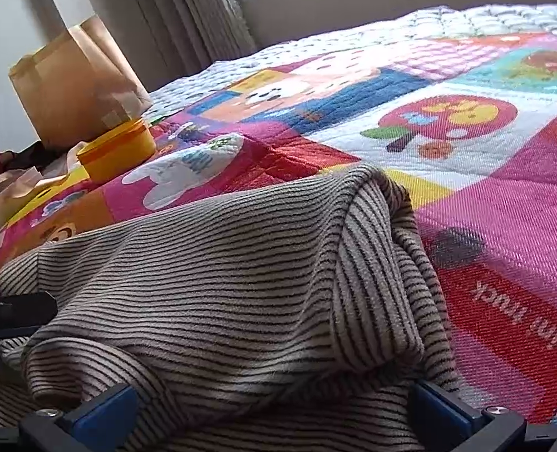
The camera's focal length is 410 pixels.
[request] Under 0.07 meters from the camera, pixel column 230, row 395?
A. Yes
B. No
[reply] B
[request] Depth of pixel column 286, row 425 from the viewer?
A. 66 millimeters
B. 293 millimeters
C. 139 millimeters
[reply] C
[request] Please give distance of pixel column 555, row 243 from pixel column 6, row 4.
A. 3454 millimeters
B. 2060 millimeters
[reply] B
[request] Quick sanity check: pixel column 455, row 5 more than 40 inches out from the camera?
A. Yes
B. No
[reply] A
